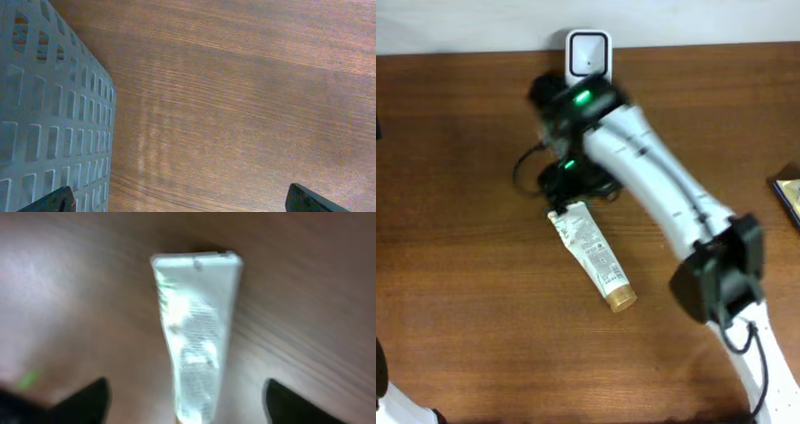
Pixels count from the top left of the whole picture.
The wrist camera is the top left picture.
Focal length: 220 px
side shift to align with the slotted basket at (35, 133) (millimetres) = left: 107
